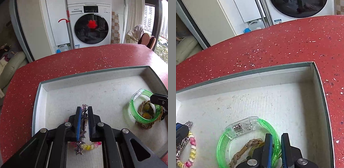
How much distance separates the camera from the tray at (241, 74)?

approximately 6.8 inches

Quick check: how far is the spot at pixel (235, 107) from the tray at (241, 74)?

approximately 1.9 inches

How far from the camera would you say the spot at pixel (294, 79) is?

approximately 6.6 inches

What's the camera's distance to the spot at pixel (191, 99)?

approximately 9.4 inches

